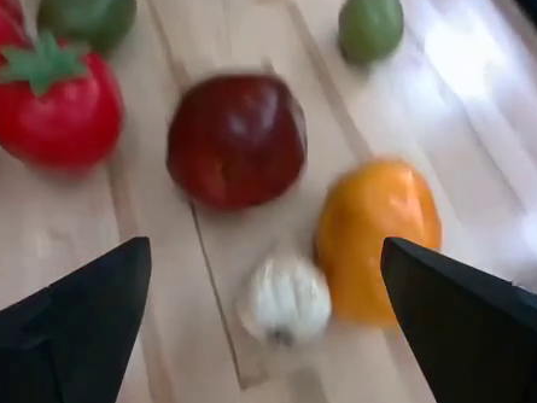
If the gripper closed right now aiming at the green oval toy fruit near (371, 19), on which side of the green oval toy fruit near (371, 19), from the camera's view, would the gripper close, right or left?
A: left B: right
A

If the gripper pulled the yellow-orange toy lemon sideways toward itself, which way would the yellow-orange toy lemon slide, right or left, from the camera's view?
A: left B: right
A

If depth keying removed only the more distant of the yellow-orange toy lemon and the green oval toy fruit near (371, 19), would the green oval toy fruit near (371, 19) stay in the picture?
A: no B: yes
A

If the picture were flipped upside down, would the yellow-orange toy lemon be above the green oval toy fruit near (371, 19)?
A: yes B: no
A

If the yellow-orange toy lemon gets towed away from the middle of the image, which side goes last, left or right?
A: left B: right
A

If a lamp at the camera lit two equally pale objects, which would get less light, the green oval toy fruit near (371, 19) or the yellow-orange toy lemon?
A: the yellow-orange toy lemon B: the green oval toy fruit
B

